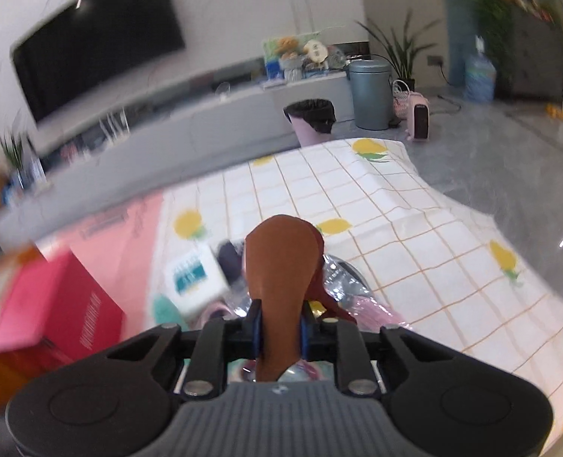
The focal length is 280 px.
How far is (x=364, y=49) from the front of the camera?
1573mm

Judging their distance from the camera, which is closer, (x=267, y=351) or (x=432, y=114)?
(x=267, y=351)

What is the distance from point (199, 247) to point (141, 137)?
1.423 m

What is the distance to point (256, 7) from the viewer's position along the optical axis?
1301mm

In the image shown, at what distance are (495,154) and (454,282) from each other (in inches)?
52.50

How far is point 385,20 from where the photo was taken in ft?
4.717

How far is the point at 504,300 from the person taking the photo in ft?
0.684

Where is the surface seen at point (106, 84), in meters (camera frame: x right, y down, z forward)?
(-1.110, -0.935, 1.366)

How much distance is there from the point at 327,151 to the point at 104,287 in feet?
1.398

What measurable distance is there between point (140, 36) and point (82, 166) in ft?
2.864

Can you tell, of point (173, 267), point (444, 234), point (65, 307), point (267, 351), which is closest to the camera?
point (267, 351)

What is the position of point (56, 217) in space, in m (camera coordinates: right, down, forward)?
(-1.632, -0.098, 1.554)

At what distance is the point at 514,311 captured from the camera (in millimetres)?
195

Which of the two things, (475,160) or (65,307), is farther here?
(475,160)

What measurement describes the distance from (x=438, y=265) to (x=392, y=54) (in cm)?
176.4

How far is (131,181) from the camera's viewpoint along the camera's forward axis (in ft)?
5.158

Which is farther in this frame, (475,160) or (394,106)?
(394,106)

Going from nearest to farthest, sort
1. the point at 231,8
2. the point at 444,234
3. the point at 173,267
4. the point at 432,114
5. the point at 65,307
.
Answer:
the point at 65,307
the point at 444,234
the point at 173,267
the point at 231,8
the point at 432,114

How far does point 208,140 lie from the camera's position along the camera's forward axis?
1542 millimetres

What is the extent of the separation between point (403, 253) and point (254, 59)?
168.3cm

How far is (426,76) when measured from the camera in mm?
1756

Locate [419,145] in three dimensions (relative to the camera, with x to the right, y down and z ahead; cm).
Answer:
(69.3, -42.2, 125.4)

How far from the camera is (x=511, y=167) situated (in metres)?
0.995
